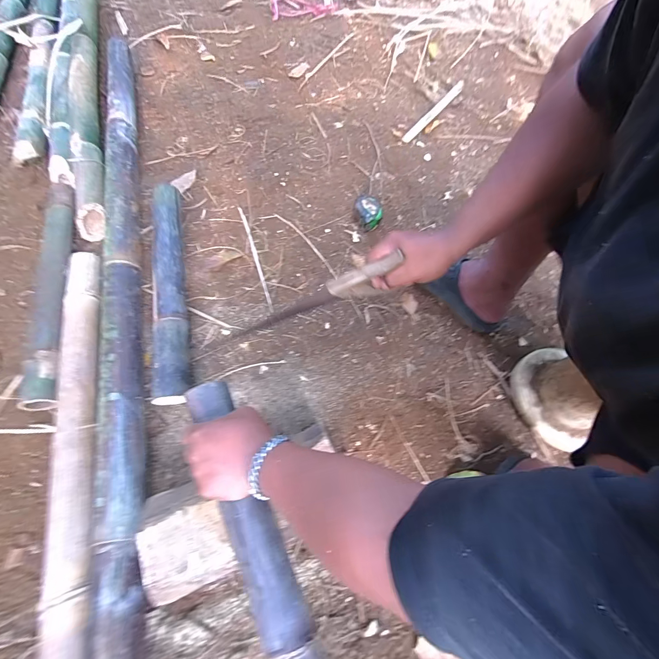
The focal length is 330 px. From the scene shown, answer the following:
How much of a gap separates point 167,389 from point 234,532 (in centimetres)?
28.3

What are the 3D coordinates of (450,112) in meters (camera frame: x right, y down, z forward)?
(0.385, -0.689, 1.037)

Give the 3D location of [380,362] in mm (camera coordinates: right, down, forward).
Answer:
(104, 68, 668)

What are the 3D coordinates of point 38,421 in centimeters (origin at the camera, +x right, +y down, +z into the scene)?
(-53.2, 16.8, 59.8)

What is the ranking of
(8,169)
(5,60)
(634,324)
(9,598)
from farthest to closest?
(5,60) > (8,169) > (9,598) > (634,324)

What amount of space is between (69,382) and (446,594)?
2.116 ft

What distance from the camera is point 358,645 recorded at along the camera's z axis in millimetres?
475

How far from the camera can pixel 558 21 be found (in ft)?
4.069

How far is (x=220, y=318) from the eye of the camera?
2.291 ft

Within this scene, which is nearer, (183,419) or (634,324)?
(634,324)

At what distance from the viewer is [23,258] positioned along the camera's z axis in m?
0.753

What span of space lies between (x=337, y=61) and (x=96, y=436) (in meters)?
1.340

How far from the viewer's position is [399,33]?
1.204 m

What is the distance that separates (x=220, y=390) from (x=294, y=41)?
1.335 m

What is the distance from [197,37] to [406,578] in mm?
1669

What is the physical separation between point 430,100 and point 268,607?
132.8cm

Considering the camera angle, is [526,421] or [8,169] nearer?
[526,421]

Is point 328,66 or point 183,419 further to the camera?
point 328,66

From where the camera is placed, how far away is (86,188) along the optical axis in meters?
0.769

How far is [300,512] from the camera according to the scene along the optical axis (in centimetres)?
26.5

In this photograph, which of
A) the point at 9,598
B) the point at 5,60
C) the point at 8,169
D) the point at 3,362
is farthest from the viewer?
the point at 5,60

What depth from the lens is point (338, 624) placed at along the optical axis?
48.2cm

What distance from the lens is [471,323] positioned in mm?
712
